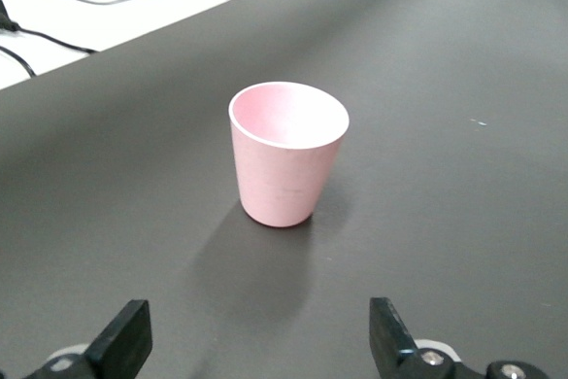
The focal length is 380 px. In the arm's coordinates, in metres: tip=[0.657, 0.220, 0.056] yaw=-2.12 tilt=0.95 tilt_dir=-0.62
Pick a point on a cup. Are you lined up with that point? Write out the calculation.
Cup: at (287, 124)
Going straight down, the gripper lands at: (258, 373)
Gap right in the image ≈ 0.014 m
Gap up in the image ≈ 0.153 m
Image right, in the arm's axes = (cos(yaw), sin(yaw)) = (cos(-2.12), sin(-2.12)) = (-0.522, -0.853)
Image up, in the arm's axes = (-sin(yaw), cos(yaw)) = (0.853, -0.522)
Move = gap right × image right + gap up × image up = 0.014 × (-0.522, -0.853) + 0.153 × (0.853, -0.522) = (0.123, -0.092) m
Target = tip + move = (0.657, 0.220) + (0.123, -0.092) = (0.780, 0.128) m
Length of the move = √(0.123² + (-0.092)²) = 0.154 m
Lined up (within 0.02 m)? 0.154 ≥ 0.02, so no
